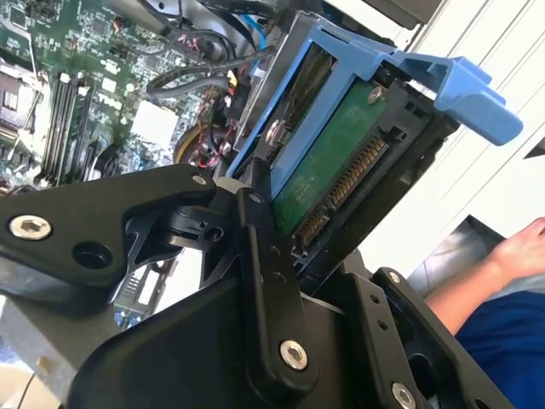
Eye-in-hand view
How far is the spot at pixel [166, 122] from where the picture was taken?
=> Close to 39.4 centimeters.
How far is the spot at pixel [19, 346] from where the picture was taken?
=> Close to 6.3 centimeters.
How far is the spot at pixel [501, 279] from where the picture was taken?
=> Close to 61.6 centimeters.
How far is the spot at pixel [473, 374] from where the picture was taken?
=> Close to 9.0 centimeters.
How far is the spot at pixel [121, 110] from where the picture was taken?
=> Close to 39.0 centimeters.
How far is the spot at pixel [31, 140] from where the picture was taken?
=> Close to 40.8 centimeters.
